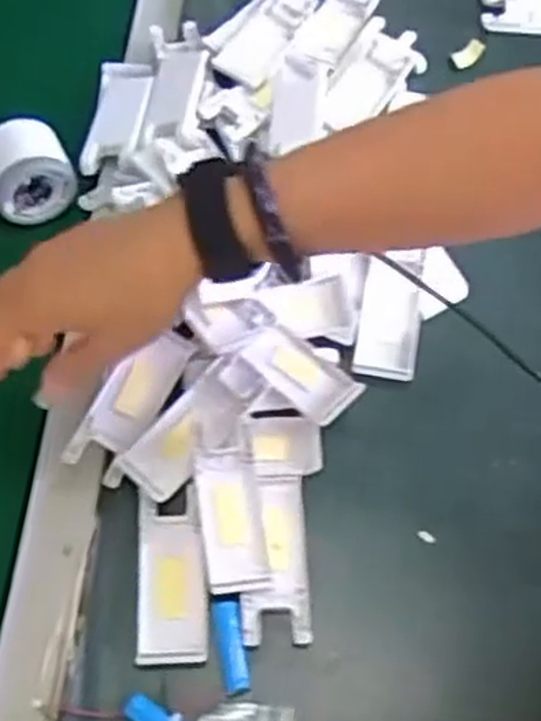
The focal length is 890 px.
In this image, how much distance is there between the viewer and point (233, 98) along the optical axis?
66.8cm

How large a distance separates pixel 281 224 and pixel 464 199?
0.085 metres

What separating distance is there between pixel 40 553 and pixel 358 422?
0.224 metres

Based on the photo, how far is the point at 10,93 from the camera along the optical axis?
4.315 ft

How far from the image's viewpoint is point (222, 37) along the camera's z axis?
0.690m

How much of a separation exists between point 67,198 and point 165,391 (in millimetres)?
170

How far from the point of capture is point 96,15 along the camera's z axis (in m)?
1.249

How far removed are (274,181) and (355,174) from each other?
0.038 meters

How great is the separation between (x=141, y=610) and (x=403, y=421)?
21.4 centimetres

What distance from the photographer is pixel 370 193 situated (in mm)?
413

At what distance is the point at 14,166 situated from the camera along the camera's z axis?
609mm

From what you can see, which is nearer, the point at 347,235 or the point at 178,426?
the point at 347,235

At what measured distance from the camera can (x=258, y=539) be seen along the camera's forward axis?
20.94 inches

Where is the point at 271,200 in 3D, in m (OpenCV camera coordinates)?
(0.000, -0.075, 0.414)

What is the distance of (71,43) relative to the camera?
1280mm

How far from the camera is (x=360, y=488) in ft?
1.995

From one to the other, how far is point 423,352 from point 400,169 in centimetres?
21.8

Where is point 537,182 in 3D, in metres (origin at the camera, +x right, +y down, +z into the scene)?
(0.119, -0.080, 0.398)

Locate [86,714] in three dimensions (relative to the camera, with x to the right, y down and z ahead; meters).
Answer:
(-0.101, 0.195, 0.489)
